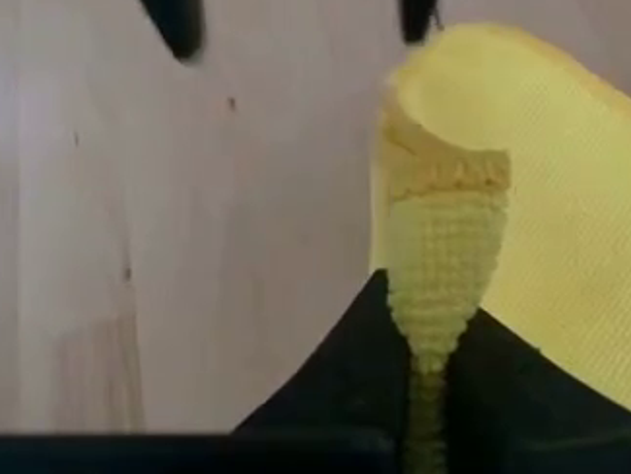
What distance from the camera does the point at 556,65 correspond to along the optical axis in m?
0.207

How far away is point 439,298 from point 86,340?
18.4 cm

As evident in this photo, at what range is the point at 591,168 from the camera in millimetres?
195

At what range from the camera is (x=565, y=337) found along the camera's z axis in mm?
181

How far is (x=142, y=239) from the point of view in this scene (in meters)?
0.243

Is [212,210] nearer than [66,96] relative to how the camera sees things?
Yes

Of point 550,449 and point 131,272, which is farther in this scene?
point 131,272

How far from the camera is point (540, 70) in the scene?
0.676 feet

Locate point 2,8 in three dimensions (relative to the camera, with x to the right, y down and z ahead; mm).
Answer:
(-158, -116, 318)

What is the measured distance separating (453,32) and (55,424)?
0.198 meters

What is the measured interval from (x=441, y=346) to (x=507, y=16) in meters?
0.188

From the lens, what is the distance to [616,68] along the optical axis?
8.22 inches

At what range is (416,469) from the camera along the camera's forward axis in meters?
0.082

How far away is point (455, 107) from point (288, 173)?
6.6 centimetres

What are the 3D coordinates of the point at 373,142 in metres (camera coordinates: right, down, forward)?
(0.022, -0.035, 0.227)

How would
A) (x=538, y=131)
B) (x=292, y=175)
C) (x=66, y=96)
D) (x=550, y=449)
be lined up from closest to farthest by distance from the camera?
(x=550, y=449), (x=538, y=131), (x=292, y=175), (x=66, y=96)

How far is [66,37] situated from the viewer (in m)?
0.296

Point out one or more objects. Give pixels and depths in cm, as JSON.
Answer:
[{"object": "yellow towel", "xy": [428, 214], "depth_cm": 8.0}]
